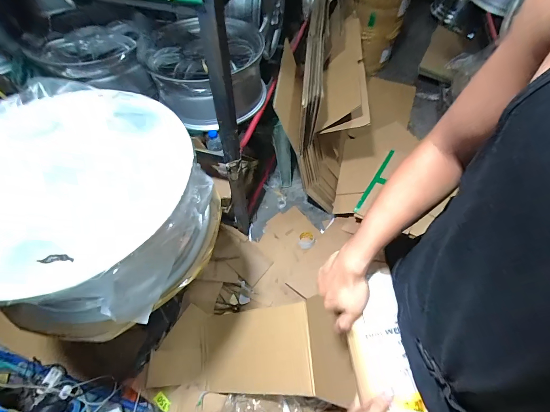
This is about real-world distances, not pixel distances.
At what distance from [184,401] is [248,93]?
131.0 centimetres

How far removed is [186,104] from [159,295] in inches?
28.78

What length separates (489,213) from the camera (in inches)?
8.77

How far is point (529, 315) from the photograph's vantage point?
19.7 centimetres

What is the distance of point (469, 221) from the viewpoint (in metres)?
0.252

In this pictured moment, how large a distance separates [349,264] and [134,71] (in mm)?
1193

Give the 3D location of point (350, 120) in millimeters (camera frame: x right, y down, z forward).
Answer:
(364, -415, 1336)

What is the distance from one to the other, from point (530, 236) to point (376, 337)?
31.4 cm

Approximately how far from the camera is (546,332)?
18.5cm

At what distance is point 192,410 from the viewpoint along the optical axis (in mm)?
1126

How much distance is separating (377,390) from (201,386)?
3.376 ft

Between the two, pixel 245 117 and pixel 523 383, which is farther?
pixel 245 117

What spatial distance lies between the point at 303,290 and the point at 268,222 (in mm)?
421

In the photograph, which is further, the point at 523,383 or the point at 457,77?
the point at 457,77

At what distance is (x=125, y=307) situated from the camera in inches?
22.78

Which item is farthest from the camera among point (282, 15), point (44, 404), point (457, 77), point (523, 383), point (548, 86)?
point (457, 77)

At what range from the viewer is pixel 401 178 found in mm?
420

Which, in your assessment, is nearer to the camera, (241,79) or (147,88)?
(241,79)

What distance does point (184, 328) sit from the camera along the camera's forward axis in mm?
1239

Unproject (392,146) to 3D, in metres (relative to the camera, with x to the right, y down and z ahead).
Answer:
(0.868, -0.440, 2.032)

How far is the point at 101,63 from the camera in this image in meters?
1.081

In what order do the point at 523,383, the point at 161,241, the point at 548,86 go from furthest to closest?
the point at 161,241 > the point at 523,383 > the point at 548,86

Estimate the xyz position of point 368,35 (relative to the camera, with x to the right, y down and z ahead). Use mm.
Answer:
(808, -1470, 2373)
